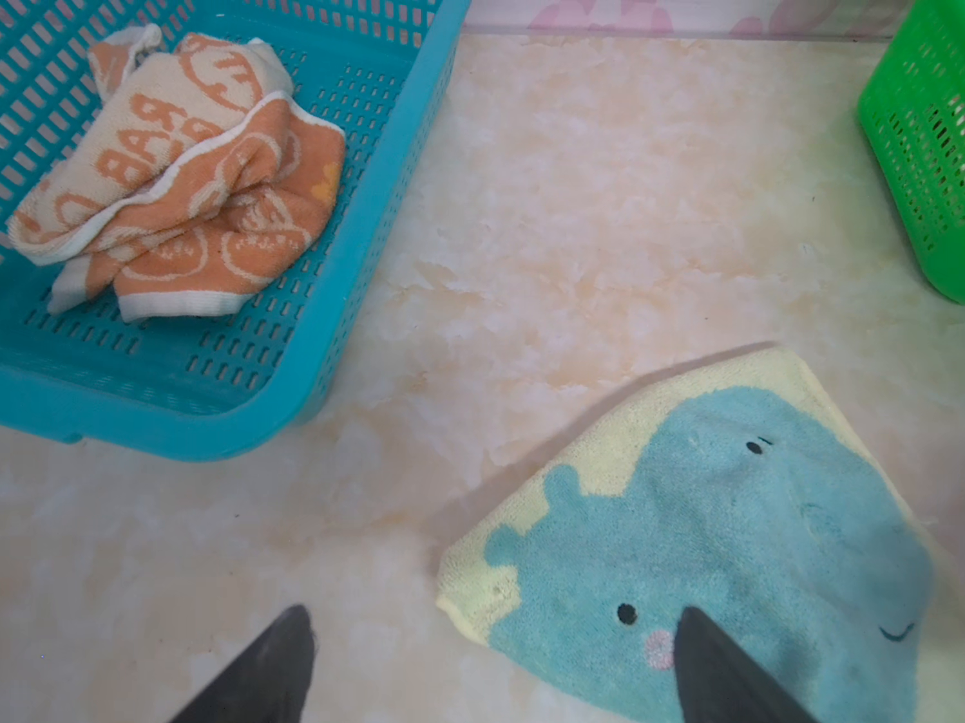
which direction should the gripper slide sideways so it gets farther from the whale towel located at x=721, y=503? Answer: left
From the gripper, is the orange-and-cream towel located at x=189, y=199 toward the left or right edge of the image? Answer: left
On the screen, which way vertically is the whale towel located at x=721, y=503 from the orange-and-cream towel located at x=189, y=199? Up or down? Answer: down
